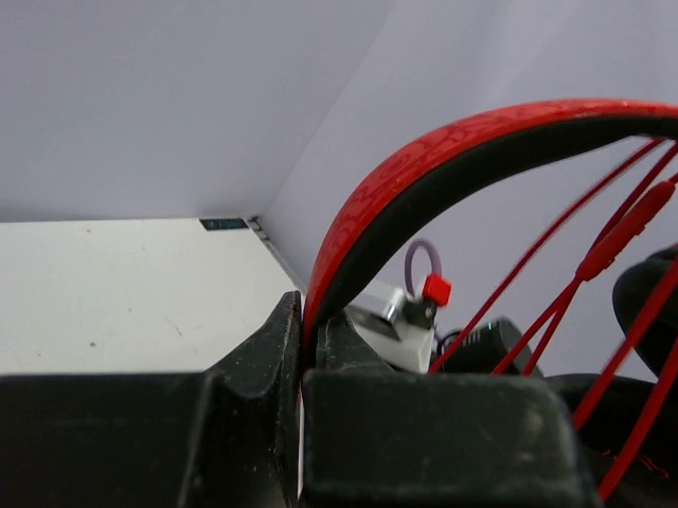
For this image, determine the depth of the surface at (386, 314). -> roughly 26.3 cm
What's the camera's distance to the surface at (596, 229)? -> roughly 57.9 cm
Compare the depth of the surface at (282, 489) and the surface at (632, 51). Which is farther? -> the surface at (632, 51)
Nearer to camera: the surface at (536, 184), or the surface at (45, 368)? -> the surface at (45, 368)
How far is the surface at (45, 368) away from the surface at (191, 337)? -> roughly 18.1 cm
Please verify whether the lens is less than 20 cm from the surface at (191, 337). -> no
